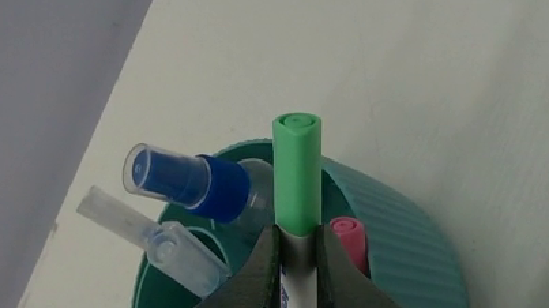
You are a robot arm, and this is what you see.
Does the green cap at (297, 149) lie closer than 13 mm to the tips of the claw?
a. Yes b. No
b
